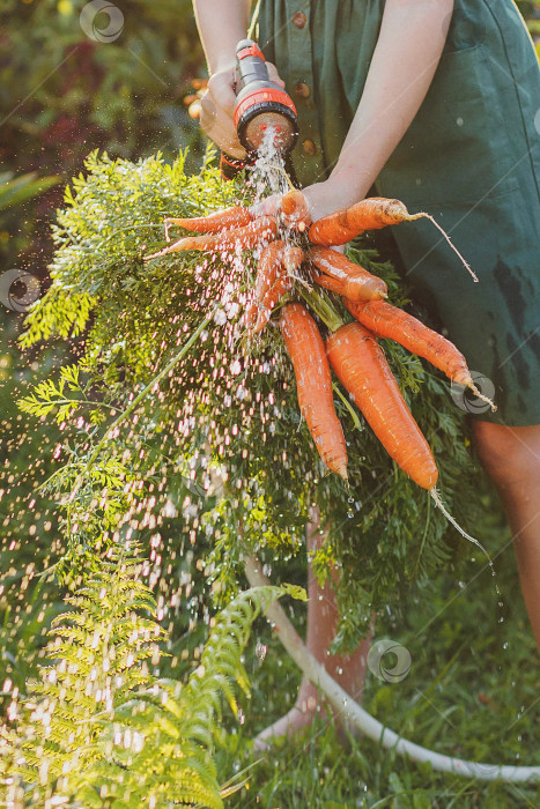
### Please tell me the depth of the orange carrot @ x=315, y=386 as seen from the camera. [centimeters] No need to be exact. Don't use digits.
Ninety-seven centimetres

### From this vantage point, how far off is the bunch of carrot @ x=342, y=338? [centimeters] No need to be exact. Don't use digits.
Ninety-eight centimetres

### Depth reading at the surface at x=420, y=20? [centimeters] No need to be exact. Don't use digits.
Ninety-eight centimetres

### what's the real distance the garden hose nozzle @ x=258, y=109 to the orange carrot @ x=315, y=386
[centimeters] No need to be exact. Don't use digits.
Twenty-five centimetres

